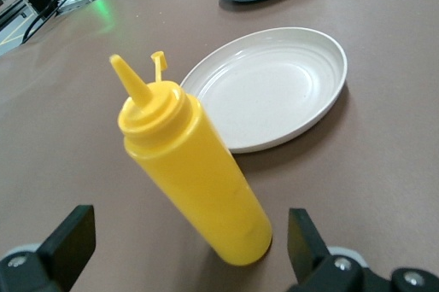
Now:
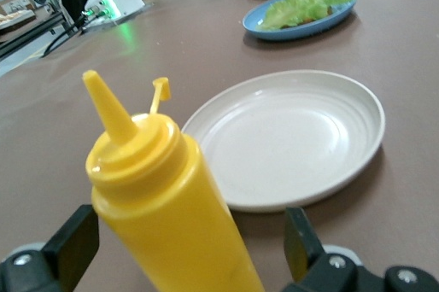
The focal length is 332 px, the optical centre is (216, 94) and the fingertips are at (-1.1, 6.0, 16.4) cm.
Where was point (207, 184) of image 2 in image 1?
[209, 129]
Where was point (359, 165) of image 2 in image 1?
[329, 103]
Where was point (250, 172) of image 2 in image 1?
[239, 121]
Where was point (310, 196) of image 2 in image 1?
[290, 134]
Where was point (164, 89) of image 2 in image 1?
[161, 60]
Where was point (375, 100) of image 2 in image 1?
[339, 48]
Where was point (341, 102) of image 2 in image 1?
[311, 53]
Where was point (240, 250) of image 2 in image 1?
[239, 175]
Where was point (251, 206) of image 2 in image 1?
[243, 148]
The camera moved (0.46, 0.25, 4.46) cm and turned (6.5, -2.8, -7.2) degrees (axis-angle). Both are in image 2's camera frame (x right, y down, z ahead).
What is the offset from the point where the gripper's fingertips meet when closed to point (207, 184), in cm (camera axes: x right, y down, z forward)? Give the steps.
Same point in image 1: (209, 129)
Lens distortion: small
Without the rotation = (209, 129) rotated by (-6.5, 2.8, 7.2) degrees = (218, 167)
Parallax in y = 167 - 184 = -17 px
Pixels from centre = 167 - 94 = 73 px
Depth = (focal length * move down - pixels from centre * move ahead) / parallax = (332 * 0.25 - 73 * 4.46) / (-17) = (83 - 325.58) / (-17) = -242.58 / (-17) = 14.3 cm
Right of the camera = (x - centre x) * depth / focal length = (207 - 216) * 14.3 / 332 = -0.4 cm
Down from the camera = (y - centre y) * depth / focal length = (184 - 94) * 14.3 / 332 = 3.9 cm
Offset = (right, down, depth) - fingertips = (-0.4, 3.9, 14.3) - (-1.1, 6.0, 16.4) = (0.7, -2.1, -2.1) cm
If I closed now, would that point be between the fingertips? no
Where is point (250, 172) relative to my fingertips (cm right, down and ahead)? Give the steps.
Same point in image 1: (239, 121)
Lens distortion: small
Without the rotation = (239, 121) rotated by (-6.5, 2.8, 7.2) degrees = (250, 163)
Parallax in y = 163 - 172 = -9 px, too small to triangulate
Estimated depth ~ 30.2 cm
Right of the camera = (x - centre x) * depth / focal length = (250 - 216) * 30.2 / 332 = 3.1 cm
Down from the camera = (y - centre y) * depth / focal length = (172 - 94) * 30.2 / 332 = 7.1 cm
Offset = (right, down, depth) - fingertips = (3.1, 7.1, 30.2) - (-1.1, 6.0, 16.4) = (4.2, 1.1, 13.8) cm
If I closed now, would that point be between the fingertips? no
